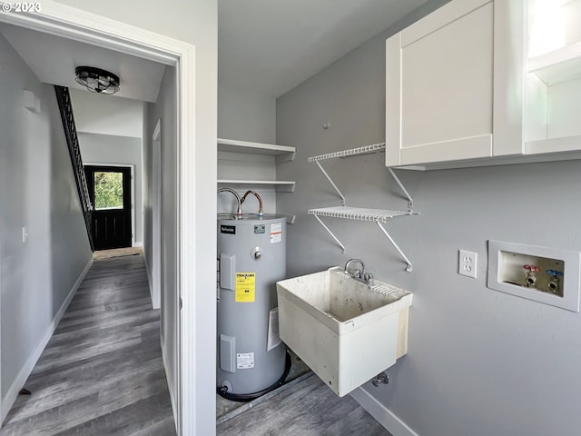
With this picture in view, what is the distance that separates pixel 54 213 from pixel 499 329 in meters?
3.76

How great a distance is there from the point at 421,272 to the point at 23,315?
9.21 feet

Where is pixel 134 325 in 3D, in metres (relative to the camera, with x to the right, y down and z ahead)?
(-1.67, 1.16, 2.82)

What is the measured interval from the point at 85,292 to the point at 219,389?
9.78 ft

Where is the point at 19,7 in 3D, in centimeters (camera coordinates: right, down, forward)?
(-95, -73, 92)

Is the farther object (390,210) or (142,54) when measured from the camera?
(390,210)

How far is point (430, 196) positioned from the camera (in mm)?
1374

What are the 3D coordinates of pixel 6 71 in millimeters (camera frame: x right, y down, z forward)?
(-1762, -911, 1629)

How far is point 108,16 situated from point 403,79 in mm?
1242

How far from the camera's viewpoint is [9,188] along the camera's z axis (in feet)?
5.70

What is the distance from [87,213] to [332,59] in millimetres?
4781

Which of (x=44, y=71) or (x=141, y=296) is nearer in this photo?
(x=44, y=71)

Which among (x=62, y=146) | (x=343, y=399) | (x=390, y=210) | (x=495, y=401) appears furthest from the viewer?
(x=62, y=146)

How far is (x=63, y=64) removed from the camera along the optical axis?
5.87ft

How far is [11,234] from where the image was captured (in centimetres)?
175

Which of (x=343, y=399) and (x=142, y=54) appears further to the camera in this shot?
(x=343, y=399)

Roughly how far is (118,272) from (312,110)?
438cm

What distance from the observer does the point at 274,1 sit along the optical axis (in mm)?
1360

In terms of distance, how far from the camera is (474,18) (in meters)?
0.91

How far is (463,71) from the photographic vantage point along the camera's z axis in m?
0.94

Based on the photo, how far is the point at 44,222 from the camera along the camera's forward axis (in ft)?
7.88

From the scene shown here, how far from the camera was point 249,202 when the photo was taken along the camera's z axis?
248 centimetres

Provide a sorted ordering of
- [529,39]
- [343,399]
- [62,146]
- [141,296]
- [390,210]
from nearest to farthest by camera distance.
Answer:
[529,39] → [390,210] → [343,399] → [62,146] → [141,296]
